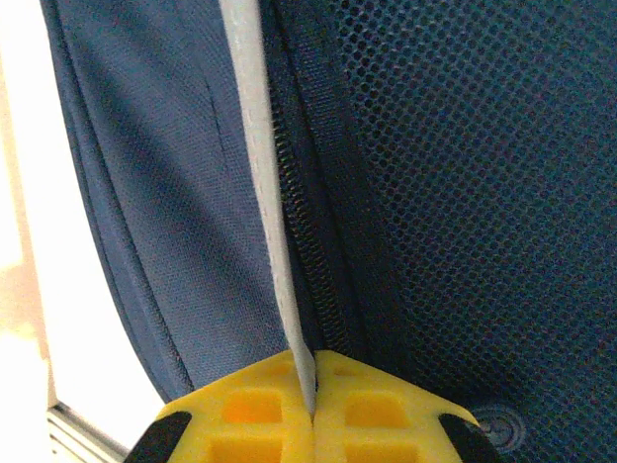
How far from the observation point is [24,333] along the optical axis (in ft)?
1.939

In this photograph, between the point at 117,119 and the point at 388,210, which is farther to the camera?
the point at 117,119

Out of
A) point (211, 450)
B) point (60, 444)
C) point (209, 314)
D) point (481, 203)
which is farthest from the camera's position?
point (60, 444)

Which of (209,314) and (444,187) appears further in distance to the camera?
(209,314)

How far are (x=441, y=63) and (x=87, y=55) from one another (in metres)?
0.130

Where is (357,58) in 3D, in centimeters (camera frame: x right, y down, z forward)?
(1.0, -3.7, 8.2)

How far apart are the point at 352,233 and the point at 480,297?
32 mm

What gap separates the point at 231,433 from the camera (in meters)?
0.058

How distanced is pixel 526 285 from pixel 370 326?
0.037m

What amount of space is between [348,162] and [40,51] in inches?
19.57

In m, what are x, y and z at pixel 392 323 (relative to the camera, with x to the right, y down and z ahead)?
(0.020, 0.022, 0.095)

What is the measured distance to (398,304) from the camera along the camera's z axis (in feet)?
0.305

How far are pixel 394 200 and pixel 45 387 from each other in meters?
0.746

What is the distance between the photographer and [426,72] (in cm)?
7.7

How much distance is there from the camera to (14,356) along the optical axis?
1.911ft

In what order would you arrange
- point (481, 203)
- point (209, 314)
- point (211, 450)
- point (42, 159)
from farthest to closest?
point (42, 159), point (209, 314), point (481, 203), point (211, 450)

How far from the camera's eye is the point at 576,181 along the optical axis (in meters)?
0.074

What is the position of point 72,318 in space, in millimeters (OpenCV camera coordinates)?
(-313, 115, 511)

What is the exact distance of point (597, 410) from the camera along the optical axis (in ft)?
0.268

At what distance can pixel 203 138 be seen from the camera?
0.386 ft

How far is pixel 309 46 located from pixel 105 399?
557 millimetres

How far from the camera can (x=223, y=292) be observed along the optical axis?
0.424 ft

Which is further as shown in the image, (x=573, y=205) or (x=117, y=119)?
(x=117, y=119)
